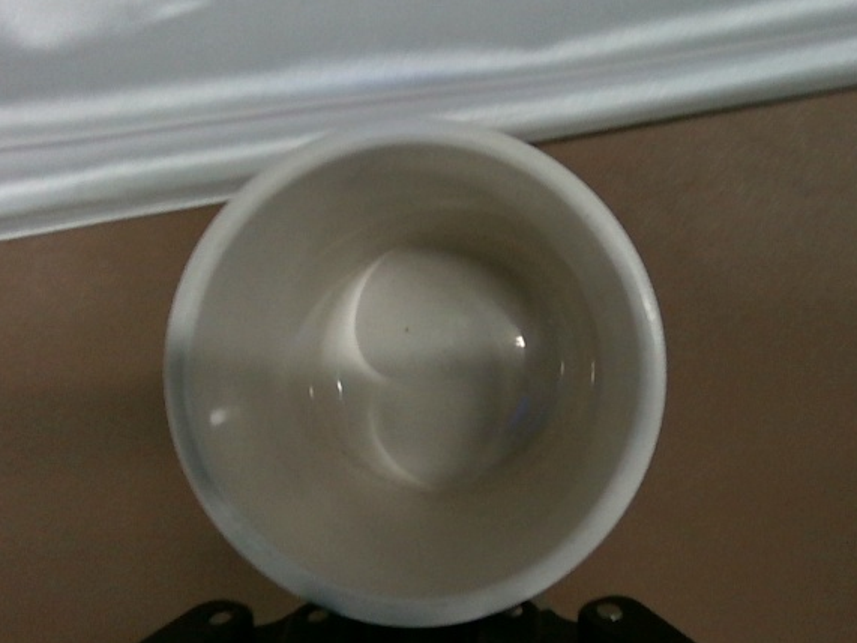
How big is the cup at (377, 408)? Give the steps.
Physical span ≈ 12.3 cm
Edges: (237, 549), (592, 194)
Apparent span = sqrt((592 - 237)^2 + (549 - 194)^2) = 502 px
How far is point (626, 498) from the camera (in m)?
0.167
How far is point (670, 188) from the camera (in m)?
0.188
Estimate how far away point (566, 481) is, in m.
0.170
